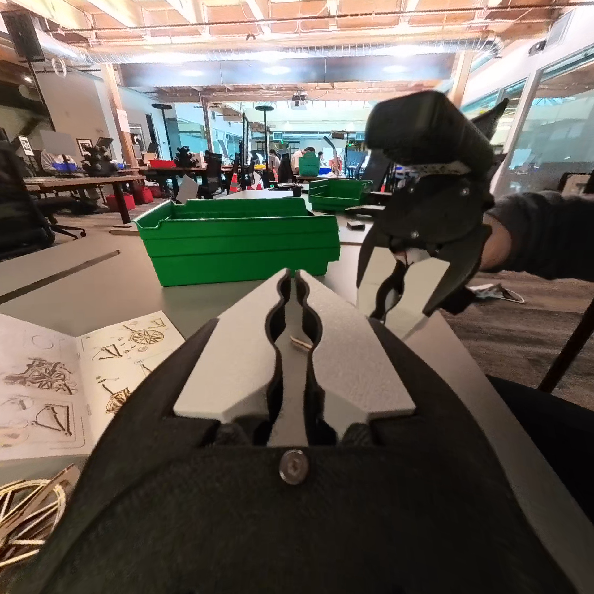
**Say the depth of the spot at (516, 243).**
About 21.1 cm.

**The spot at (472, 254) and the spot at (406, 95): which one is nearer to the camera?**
The spot at (406, 95).

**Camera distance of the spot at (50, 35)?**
About 441.7 cm.

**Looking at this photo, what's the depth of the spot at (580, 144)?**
About 363.3 cm.

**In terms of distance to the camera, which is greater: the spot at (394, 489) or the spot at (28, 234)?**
The spot at (28, 234).

